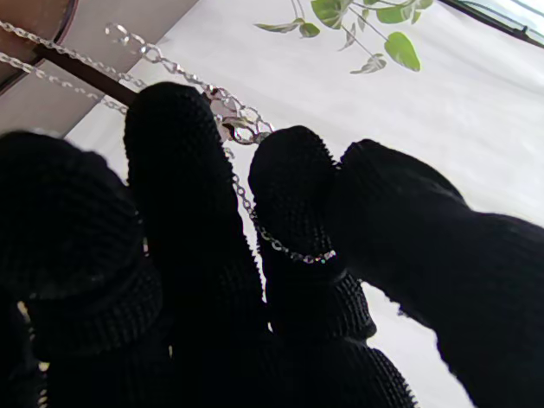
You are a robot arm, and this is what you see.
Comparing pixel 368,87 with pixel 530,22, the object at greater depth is pixel 530,22.
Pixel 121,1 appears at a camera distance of 54 cm.
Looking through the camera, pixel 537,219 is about 80 cm away.
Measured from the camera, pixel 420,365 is 61 cm away.
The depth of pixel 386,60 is 91 cm.
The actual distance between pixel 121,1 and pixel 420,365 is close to 57 cm.
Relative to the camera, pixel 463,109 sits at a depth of 90 cm.
